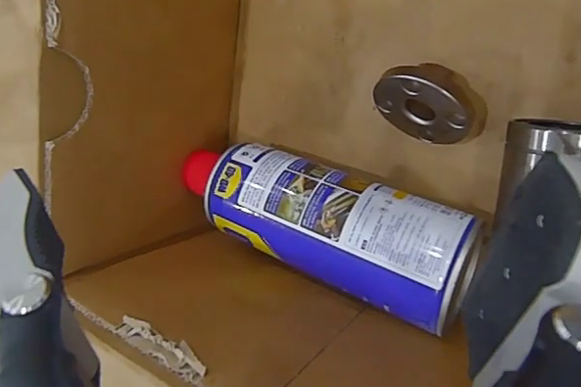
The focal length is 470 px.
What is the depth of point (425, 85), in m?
0.25
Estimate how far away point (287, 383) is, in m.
0.20
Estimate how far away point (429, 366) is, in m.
0.23
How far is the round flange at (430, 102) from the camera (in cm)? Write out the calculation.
True span ≈ 4.4 cm
Opposite edges: (416, 138), (445, 66)
Span in pixels = √((445 − 416)² + (138 − 66)²) = 78 px
Distance = focal length × true span / span in pixels = 470 × 4.4 / 78 = 26.5 cm
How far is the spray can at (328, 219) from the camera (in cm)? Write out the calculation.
True span ≈ 6.3 cm
Opposite edges: (305, 274), (349, 174)
Span in pixels = √((349 − 305)² + (274 − 174)²) = 109 px
Distance = focal length × true span / span in pixels = 470 × 6.3 / 109 = 27.2 cm
